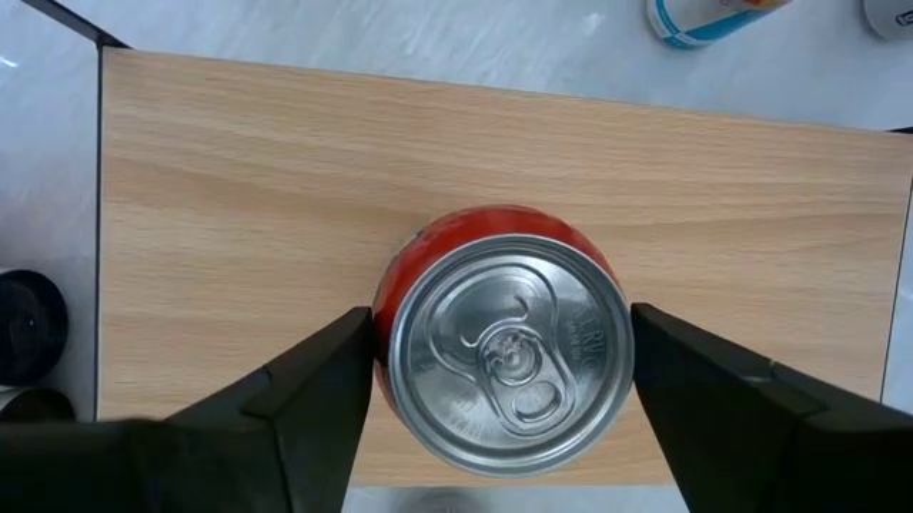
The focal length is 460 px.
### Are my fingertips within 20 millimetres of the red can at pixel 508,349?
yes

